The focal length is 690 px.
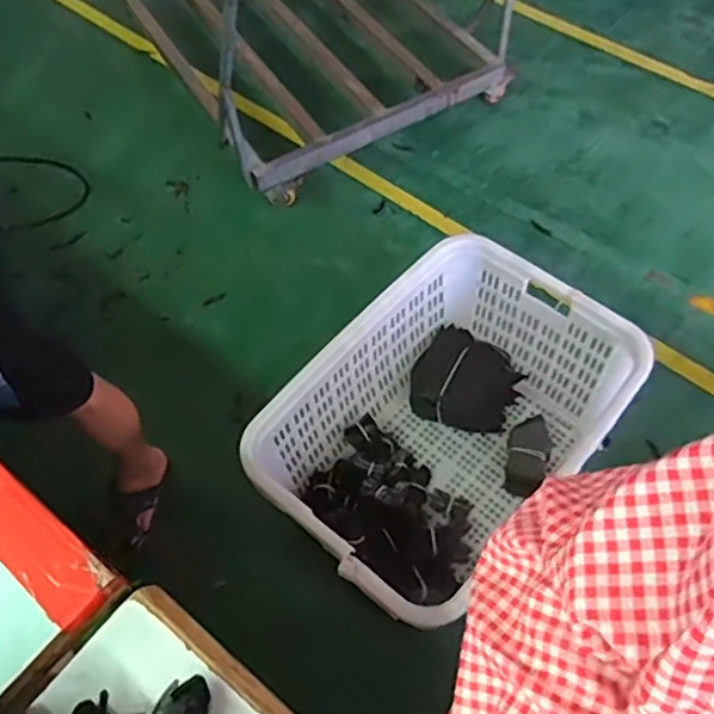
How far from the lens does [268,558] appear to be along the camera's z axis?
1.38 metres

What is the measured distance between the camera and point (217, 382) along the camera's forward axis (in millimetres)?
1561

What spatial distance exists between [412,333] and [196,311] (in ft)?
1.80

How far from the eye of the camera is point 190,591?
1.43 metres

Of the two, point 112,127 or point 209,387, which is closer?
point 209,387

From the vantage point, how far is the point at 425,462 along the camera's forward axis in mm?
1449

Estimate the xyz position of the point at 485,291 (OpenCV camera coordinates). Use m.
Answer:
(0.261, -0.133, 1.408)

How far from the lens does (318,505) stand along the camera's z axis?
1.34 m

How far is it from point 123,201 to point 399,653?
1366mm

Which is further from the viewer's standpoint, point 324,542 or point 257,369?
point 257,369

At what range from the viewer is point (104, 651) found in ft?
1.98

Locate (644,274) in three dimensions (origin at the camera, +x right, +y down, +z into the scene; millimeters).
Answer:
(702, -203, 1689)

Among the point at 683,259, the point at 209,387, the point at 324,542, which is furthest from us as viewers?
the point at 683,259

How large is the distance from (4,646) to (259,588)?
805 mm

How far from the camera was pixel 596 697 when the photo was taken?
32.7 cm

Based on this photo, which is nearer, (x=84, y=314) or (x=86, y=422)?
(x=86, y=422)

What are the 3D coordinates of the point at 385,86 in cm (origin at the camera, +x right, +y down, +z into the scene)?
(8.8, -85.1, 217.6)

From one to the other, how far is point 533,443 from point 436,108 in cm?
96.0

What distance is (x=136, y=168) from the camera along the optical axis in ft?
6.53

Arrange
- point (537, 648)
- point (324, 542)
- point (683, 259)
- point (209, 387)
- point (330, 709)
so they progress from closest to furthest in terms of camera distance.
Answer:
1. point (537, 648)
2. point (324, 542)
3. point (330, 709)
4. point (209, 387)
5. point (683, 259)

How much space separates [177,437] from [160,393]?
0.10 metres

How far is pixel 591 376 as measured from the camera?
1.37 metres

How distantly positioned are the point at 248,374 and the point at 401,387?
0.37 metres
